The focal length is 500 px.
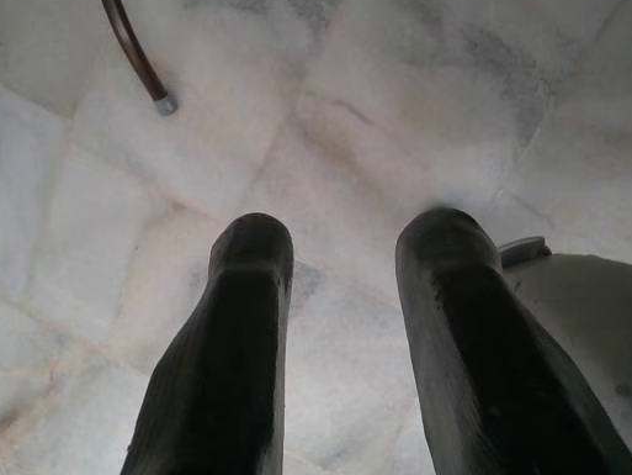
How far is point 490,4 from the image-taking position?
1.875 feet

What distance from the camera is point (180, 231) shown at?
0.661 meters

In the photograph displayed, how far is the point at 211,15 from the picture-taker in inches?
24.50

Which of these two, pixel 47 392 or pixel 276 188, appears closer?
pixel 276 188

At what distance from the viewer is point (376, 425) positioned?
0.650 meters

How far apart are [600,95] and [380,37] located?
25.7 cm

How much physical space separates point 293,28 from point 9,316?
56.2 cm

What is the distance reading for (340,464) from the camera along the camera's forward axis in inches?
26.16

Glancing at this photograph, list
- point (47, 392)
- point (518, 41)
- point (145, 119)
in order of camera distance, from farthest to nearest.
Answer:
point (47, 392), point (145, 119), point (518, 41)

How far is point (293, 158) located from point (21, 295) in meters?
0.438

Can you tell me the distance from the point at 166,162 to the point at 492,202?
0.406m

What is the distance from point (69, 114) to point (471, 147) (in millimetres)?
518

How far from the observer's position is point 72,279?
69.9 cm

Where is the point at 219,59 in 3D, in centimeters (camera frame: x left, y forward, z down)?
(12.0, 62.7, -22.2)

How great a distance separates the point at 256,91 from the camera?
24.57 inches

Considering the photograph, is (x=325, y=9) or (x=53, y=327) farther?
(x=53, y=327)

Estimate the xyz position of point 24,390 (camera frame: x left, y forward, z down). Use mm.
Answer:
(422, 737, 220)

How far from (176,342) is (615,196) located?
0.616 m

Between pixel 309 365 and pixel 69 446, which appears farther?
pixel 69 446

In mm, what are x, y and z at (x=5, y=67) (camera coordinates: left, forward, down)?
(423, 678, -232)

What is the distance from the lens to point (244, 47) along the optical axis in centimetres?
62.1

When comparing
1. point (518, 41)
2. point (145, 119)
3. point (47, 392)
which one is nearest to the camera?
point (518, 41)

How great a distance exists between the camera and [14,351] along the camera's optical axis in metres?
0.731
